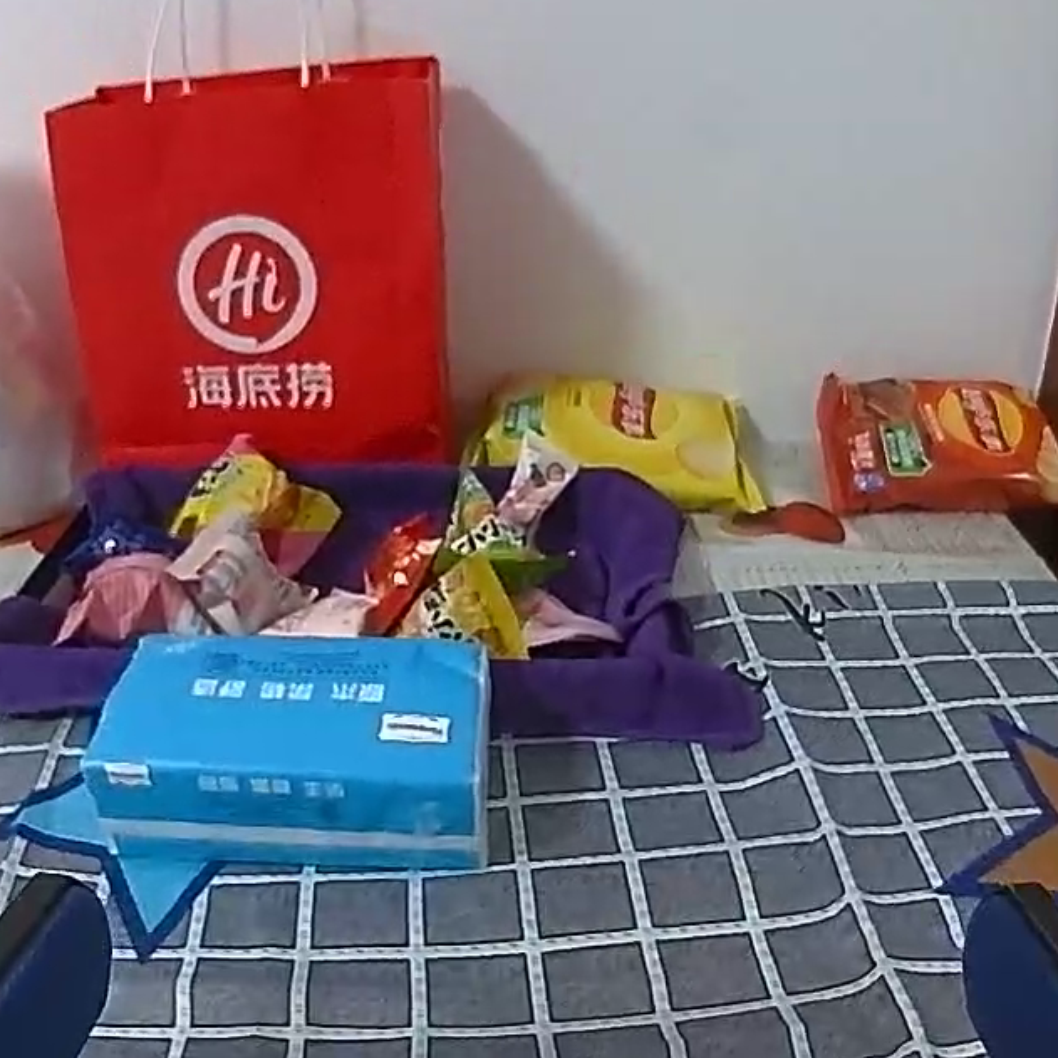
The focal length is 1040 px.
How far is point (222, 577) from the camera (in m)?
0.47
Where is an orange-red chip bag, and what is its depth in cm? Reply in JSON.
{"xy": [904, 446], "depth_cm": 65.7}
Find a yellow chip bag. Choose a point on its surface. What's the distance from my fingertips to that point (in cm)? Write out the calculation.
Where the fingertips would meet: at (548, 877), depth: about 12.9 cm
Yellow chip bag: at (681, 440), depth: about 65.2 cm
Forward = object depth - fingertip depth = 65.2 - 12.9 = 52.3 cm
Right of the fingertips: about 8.9 cm
Down from the fingertips: about -13.4 cm
Total distance = sqrt(forward^2 + right^2 + down^2) = sqrt(52.3^2 + 8.9^2 + (-13.4)^2) = 54.7 cm
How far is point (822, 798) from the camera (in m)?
0.42
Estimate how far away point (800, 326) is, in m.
0.70
